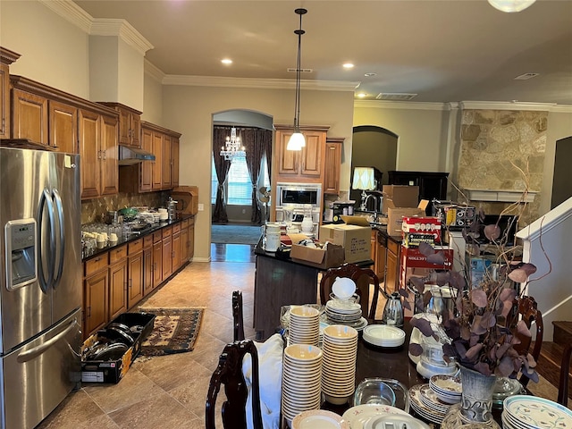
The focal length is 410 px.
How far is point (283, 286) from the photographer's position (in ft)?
12.8

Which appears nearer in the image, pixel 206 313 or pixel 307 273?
pixel 307 273

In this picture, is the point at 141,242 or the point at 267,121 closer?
the point at 141,242

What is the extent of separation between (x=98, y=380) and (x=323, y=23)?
3.98 meters

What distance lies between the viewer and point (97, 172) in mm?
4230

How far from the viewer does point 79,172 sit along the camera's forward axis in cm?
302

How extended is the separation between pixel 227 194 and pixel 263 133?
7.51 feet

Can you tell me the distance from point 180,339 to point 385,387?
114 inches

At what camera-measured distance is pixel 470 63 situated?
5.63 meters

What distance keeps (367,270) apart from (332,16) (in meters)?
2.76

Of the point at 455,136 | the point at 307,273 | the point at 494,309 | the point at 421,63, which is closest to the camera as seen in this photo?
the point at 494,309

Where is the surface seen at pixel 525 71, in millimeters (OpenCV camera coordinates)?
(3504, -2089, 5969)

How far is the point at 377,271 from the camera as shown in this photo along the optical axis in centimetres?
636

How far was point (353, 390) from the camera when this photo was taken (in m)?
1.58

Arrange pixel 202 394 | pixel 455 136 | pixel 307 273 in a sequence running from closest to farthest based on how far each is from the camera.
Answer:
pixel 202 394
pixel 307 273
pixel 455 136

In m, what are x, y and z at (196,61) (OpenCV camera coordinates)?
(-1.32, -2.26, 6.00)

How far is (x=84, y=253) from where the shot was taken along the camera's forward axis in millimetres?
3682

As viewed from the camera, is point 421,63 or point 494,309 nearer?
point 494,309

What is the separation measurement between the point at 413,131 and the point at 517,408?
308 inches

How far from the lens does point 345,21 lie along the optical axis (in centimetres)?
425

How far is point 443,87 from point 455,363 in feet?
20.8

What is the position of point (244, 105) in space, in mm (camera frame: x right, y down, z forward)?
(-733, -1914, 7180)

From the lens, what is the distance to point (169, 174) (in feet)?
22.2
